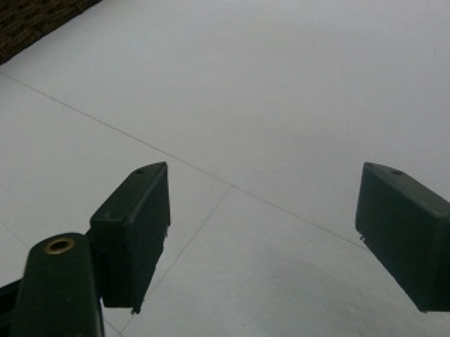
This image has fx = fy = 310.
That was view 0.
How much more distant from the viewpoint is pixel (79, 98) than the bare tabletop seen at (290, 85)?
3.6cm
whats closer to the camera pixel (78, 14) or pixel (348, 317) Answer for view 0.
pixel (348, 317)
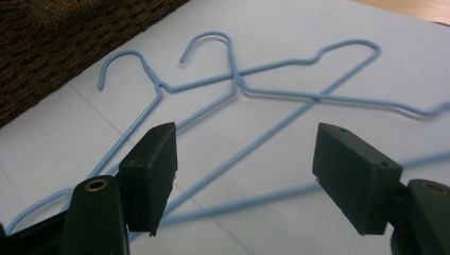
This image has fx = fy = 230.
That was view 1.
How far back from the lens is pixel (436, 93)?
19.9cm
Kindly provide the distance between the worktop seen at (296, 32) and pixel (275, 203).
19.5cm
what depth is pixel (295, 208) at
16.2cm
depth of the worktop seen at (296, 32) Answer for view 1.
26.2cm
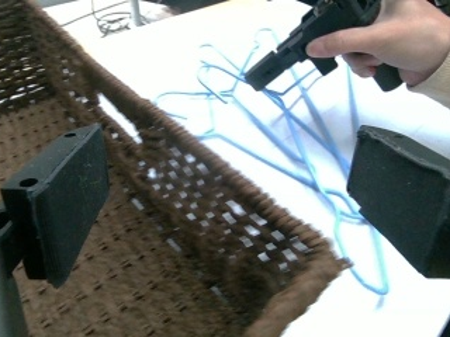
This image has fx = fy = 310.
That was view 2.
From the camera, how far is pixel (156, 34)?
55.6cm
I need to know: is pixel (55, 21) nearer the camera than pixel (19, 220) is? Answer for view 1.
no
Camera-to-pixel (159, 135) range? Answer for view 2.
19.4cm
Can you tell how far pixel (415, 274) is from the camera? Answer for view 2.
25.3cm
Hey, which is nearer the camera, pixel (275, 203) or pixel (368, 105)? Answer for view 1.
pixel (275, 203)
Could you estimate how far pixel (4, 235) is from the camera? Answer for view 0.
18.9cm
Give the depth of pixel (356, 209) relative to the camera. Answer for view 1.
7.7cm
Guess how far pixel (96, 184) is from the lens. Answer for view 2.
9.0cm
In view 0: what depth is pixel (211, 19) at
29.7cm
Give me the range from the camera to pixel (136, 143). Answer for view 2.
23.8cm
